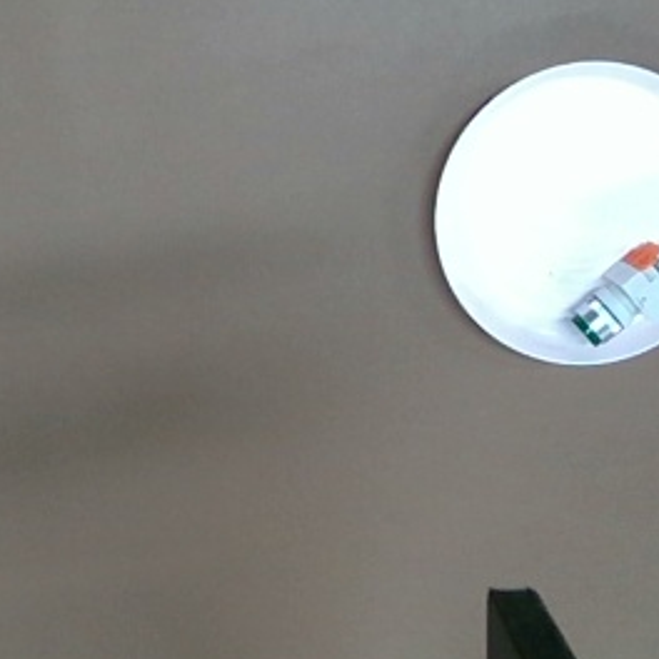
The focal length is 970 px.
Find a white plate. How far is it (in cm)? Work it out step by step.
Pixel: (590, 161)
Opposite edges: (587, 63), (587, 363)
Size in pixels = 363 - 63 = 300 px
Actual size ≈ 18.2 cm
Distance from the camera = focal length * actual size / size in pixels = 970 * 18.2 / 300 = 58.8 cm
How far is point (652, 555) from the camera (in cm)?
63.5
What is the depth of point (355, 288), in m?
0.610
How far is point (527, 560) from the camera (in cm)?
63.8
